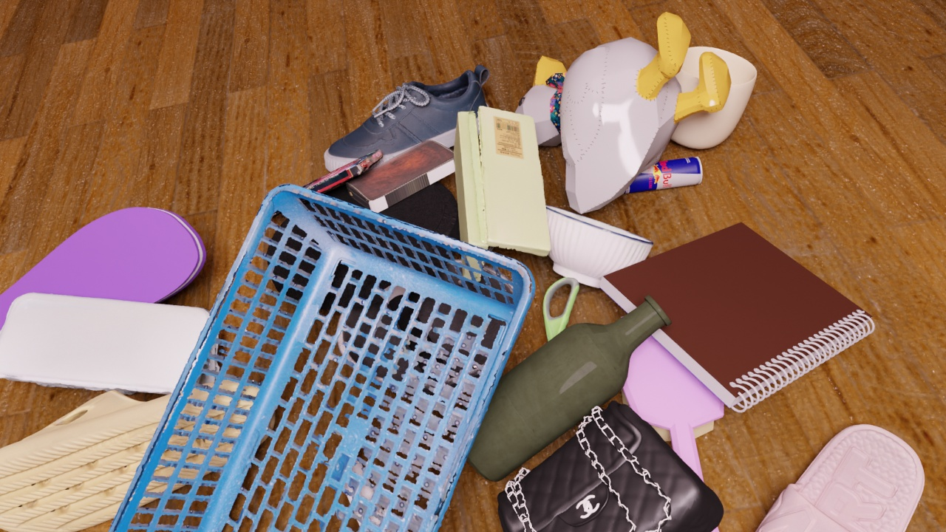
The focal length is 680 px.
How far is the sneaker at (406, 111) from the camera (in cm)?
86.3
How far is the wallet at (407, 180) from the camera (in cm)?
79.6
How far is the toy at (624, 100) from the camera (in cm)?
76.7
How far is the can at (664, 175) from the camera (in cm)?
79.5
